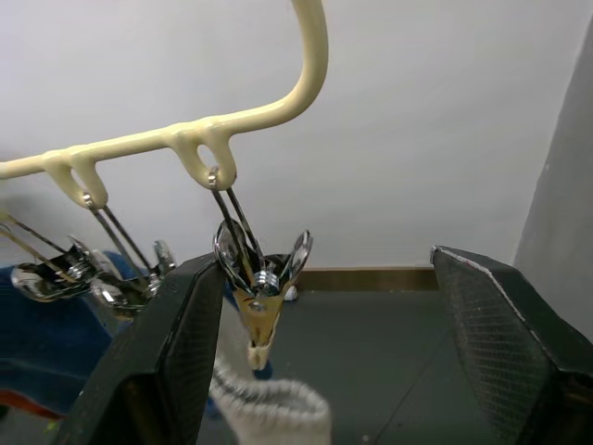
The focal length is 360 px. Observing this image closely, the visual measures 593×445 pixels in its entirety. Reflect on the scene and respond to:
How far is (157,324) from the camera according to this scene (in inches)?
2.68

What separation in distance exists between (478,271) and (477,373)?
0.023 m

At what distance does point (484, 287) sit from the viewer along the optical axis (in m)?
0.078

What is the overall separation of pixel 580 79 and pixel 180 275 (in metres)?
0.881

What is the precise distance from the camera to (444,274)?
0.330ft

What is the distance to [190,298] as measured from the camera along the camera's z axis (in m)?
0.074

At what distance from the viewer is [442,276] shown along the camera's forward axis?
102 millimetres

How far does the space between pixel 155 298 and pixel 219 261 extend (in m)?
0.025

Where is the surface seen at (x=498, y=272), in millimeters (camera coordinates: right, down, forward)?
(44, 11, 78)

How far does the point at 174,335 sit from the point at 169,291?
0.046 feet

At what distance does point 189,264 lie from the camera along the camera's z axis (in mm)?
93

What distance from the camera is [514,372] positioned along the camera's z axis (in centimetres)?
6.7

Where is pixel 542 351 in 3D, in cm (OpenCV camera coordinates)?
(4.2, 2.2, 6.1)

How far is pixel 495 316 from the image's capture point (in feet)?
0.242

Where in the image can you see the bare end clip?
[258,283]
